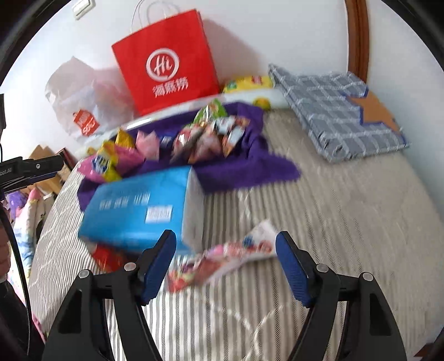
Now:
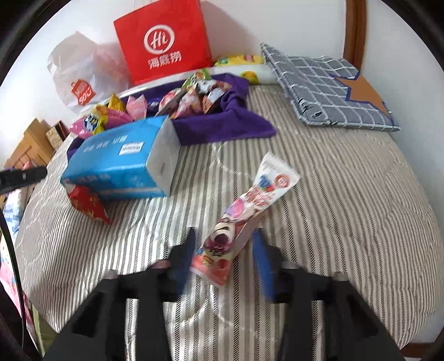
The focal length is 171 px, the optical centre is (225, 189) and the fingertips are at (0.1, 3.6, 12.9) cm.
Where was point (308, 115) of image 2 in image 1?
[330, 151]
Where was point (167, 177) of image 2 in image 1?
[199, 236]
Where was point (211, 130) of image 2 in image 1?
[235, 178]
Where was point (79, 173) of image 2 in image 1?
[101, 236]
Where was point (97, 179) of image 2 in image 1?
[123, 245]
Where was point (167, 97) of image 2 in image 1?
[181, 135]
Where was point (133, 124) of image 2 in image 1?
[153, 176]
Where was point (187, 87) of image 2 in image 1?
[202, 125]
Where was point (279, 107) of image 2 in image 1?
[298, 139]
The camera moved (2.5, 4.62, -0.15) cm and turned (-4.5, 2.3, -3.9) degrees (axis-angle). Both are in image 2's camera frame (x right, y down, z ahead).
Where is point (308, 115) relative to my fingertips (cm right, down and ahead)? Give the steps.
Same point in image 1: (330, 151)
Lens distortion: too large to triangulate
Estimated depth ~ 21.2 cm
Right of the camera ~ 12.2 cm
Down from the camera ~ -10.8 cm
Offset = (right, down, depth) - fingertips = (12.2, -10.8, 21.2) - (0.1, 3.6, 12.9) = (12.1, -14.4, 8.3) cm
Would closing now pinch that exact spot? no
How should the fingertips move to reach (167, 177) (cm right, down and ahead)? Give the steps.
Same point in image 1: (199, 236)
Lens distortion: small
Corrected for the turn = (199, 236) rotated by (4.5, -2.3, 3.9) degrees = (190, 220)
Parallax in y = 220 - 177 = 43 px
Pixels from centre = 220 - 189 = 31 px
Depth = (focal length * move down - pixels from centre * move ahead) / parallax = (171 * 4.62 - 31 * (-0.15)) / 43 = (790.02 - (-4.65)) / 43 = 794.67 / 43 = 18.5 cm
Right of the camera ~ -6.5 cm
Down from the camera ~ -1.3 cm
Offset = (right, down, depth) - fingertips = (-6.5, -1.3, 18.5) - (0.1, 3.6, 12.9) = (-6.6, -4.9, 5.6) cm
Would closing now pinch that exact spot? no
